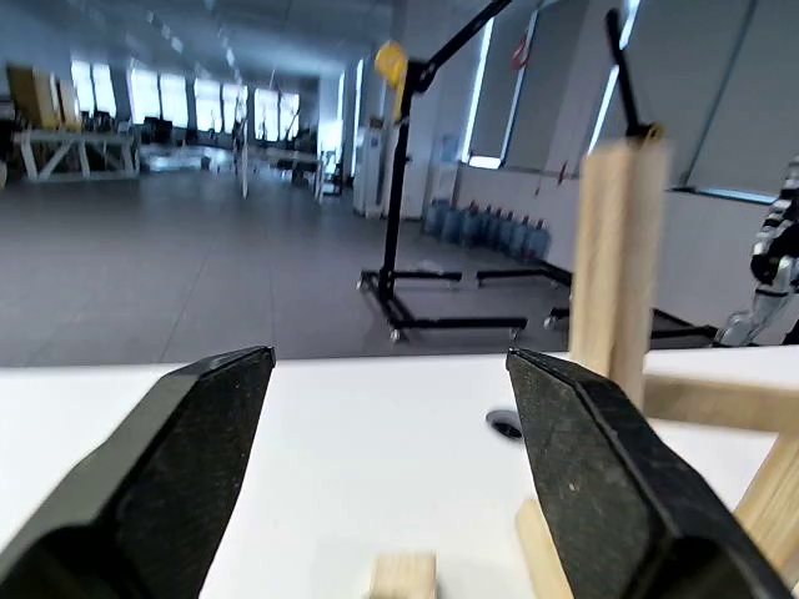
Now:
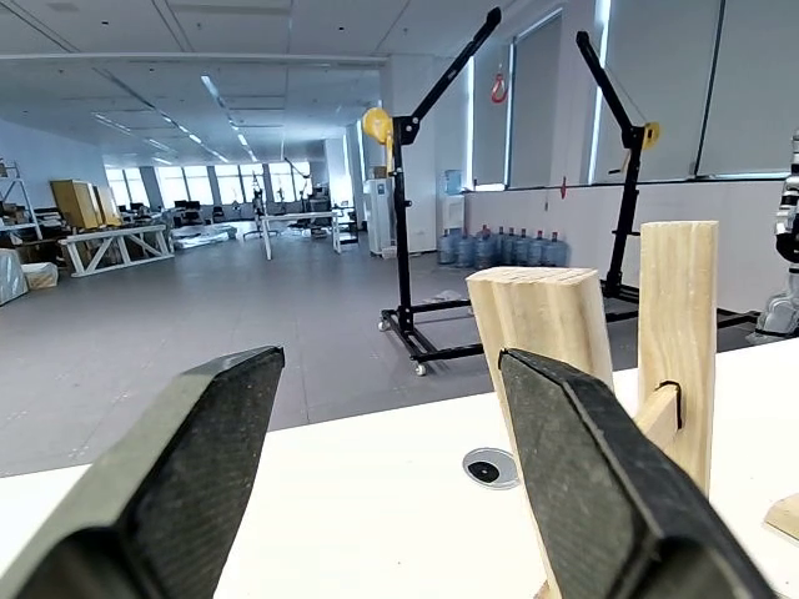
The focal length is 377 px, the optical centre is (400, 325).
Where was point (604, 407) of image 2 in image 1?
on the gripper
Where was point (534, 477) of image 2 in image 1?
on the gripper
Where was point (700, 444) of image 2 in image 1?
out of view
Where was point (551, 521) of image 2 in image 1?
on the gripper
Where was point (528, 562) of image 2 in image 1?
hidden
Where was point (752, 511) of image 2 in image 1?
hidden
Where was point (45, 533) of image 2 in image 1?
on the gripper
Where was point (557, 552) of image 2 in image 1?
on the gripper
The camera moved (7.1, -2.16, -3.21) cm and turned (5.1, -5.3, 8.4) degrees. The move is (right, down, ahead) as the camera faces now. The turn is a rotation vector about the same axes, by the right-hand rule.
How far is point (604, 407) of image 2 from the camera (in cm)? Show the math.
Match in image 1: it moves with the camera, so can't triangulate
Depth by eye ≈ 6.4 cm
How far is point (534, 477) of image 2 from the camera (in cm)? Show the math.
Match in image 1: it moves with the camera, so can't triangulate
Depth by eye ≈ 7.9 cm
